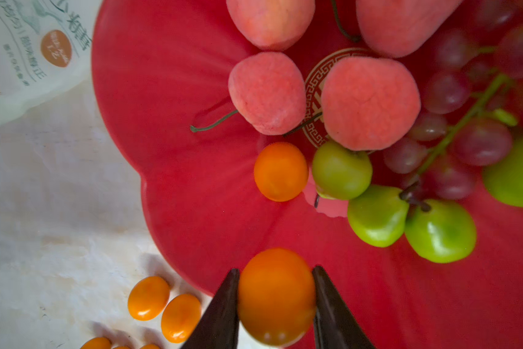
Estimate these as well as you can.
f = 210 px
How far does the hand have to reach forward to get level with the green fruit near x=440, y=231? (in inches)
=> Estimated 0.4 inches.
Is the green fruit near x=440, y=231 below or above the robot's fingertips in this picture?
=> In the picture, the green fruit near x=440, y=231 is above the robot's fingertips.
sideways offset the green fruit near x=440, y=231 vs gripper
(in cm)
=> Close to 7.8 centimeters to the right.
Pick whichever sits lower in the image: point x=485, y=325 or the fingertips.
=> Point x=485, y=325 is lower in the image.
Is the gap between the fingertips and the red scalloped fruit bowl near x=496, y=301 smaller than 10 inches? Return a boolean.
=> true
